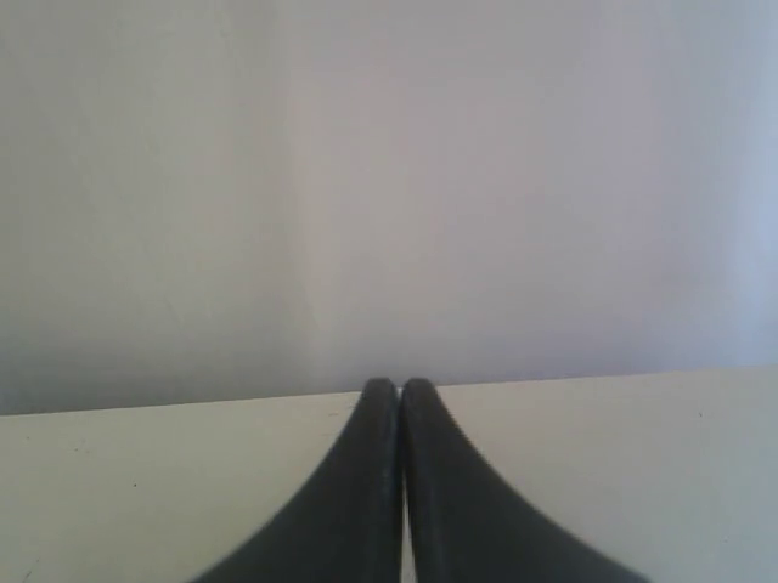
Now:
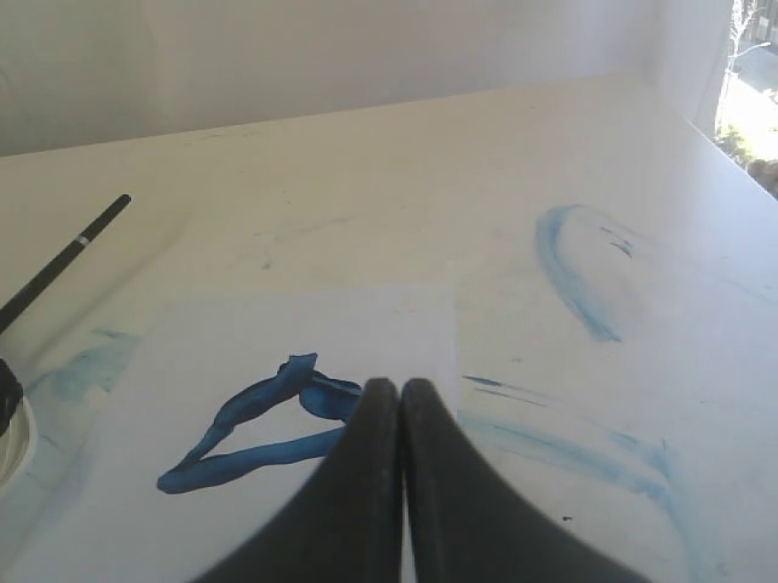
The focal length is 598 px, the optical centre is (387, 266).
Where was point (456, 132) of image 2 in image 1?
[624, 451]
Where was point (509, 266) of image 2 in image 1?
out of view
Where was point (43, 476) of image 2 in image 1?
out of view
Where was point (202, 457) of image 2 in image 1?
out of view
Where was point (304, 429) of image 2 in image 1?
out of view
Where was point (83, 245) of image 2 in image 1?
out of view
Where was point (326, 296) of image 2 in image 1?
out of view
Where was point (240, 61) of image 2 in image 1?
[394, 330]
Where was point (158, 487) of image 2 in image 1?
out of view
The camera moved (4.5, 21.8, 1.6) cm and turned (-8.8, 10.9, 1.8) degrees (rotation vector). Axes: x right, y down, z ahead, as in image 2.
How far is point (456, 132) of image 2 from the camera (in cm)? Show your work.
In image 1: (624, 451)
Lens distortion: small
Corrected for the turn = (624, 451) rotated by (8.8, -10.9, -1.8) degrees = (498, 342)
Parallax in y = 342 - 132 = 210 px
Pixels from centre = 342 - 266 = 76 px
Depth = (focal length * move down - pixels from centre * move ahead) / parallax = (598 * 21.8 - 76 * 1.6) / 210 = (13036.4 - 121.6) / 210 = 12914.8 / 210 = 61.5 cm
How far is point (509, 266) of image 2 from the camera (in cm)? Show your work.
In image 1: out of view, so can't triangulate
Depth ≈ 41.9 cm
